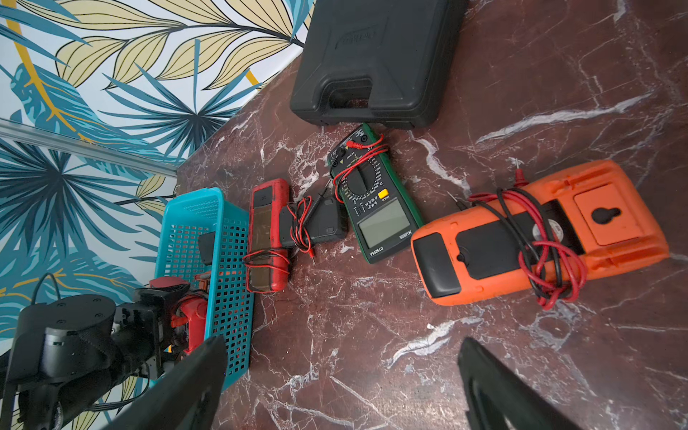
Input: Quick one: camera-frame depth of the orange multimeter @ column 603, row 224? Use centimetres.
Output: 18.2 centimetres
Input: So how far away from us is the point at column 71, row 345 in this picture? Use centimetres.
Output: 24.2 centimetres
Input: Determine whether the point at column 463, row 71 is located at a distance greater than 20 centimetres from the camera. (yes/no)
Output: yes
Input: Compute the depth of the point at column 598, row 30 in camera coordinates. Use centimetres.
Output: 23.2 centimetres
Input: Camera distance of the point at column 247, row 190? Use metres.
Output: 0.558 metres
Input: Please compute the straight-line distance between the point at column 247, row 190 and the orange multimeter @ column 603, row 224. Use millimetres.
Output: 560 millimetres
